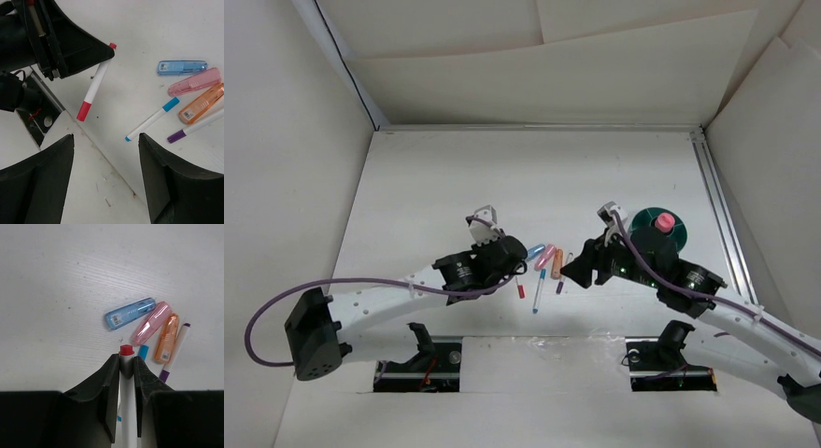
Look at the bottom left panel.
**Question:** What would the orange marker located at (166, 338) measure tip to tip? Roughly is fine. Answer in a sentence.
**Answer:** The longest visible dimension of the orange marker located at (166, 338) is 3 inches.

**Question:** Which is more close to camera, the blue marker located at (130, 313) or the purple-tipped pen located at (175, 349)? Answer in a sentence.
**Answer:** Of the blue marker located at (130, 313) and the purple-tipped pen located at (175, 349), the camera is closer to the blue marker.

**Question:** Depth of the orange marker located at (166, 338) from the viewer? Roughly is fine. Answer in a sentence.
**Answer:** The estimated depth of the orange marker located at (166, 338) from the camera is 12 inches.

